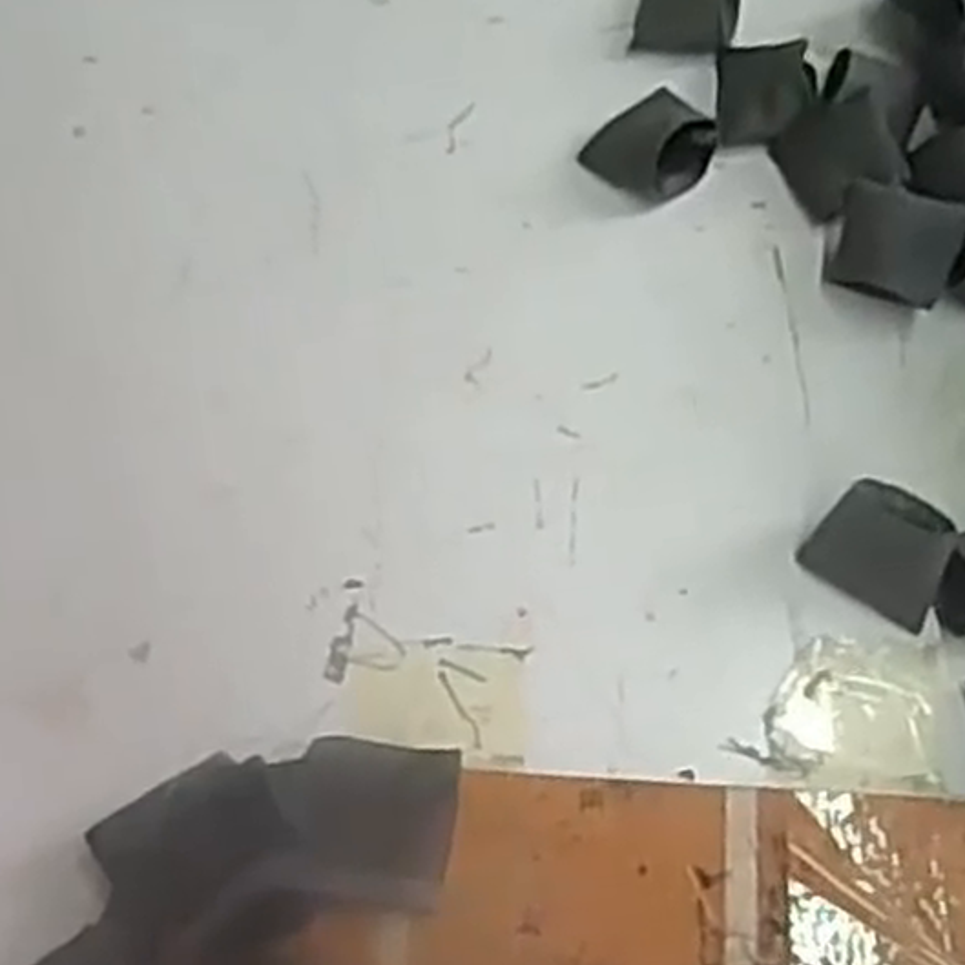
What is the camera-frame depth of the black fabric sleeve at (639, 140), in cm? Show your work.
Opposite edges: (608, 120), (701, 180)
Actual size across the view ≈ 3.9 cm
Size in the image = √((701 − 608)² + (180 − 120)²) = 111 px
Focal length ≈ 1460 px
Distance = focal length × actual size / size in the image = 1460 × 3.9 / 111 = 51.3 cm
